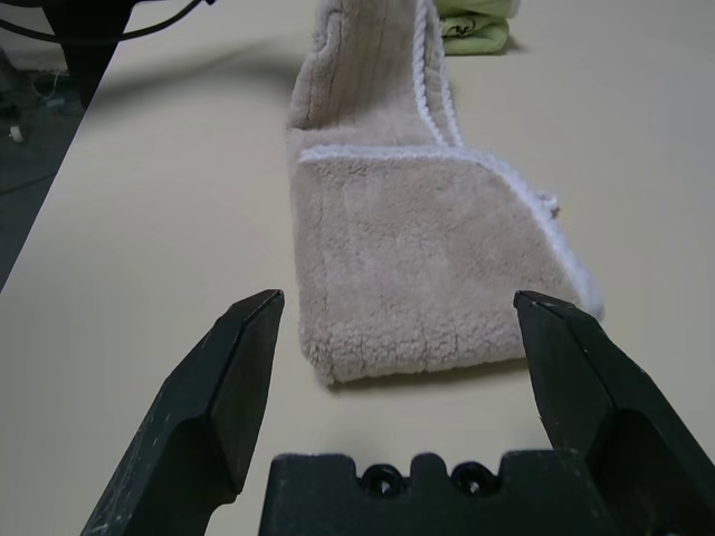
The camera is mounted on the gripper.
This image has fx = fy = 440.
**Depth estimate for point (127, 431), please. Round it. Answer in a sentence.**
It's about 7 inches away.

**Depth estimate for point (644, 430), please. Round it. Answer in a sentence.**
It's about 3 inches away.

**Depth estimate for point (219, 434), please. Round it. Answer in a sentence.**
It's about 3 inches away.

**Depth estimate for point (427, 333), please. Round it. Answer in a sentence.**
It's about 7 inches away.

**Depth estimate for point (659, 137), please. Round it. Answer in a sentence.**
It's about 14 inches away.

**Depth estimate for point (575, 312), please. Round it. Answer in a sentence.**
It's about 4 inches away.

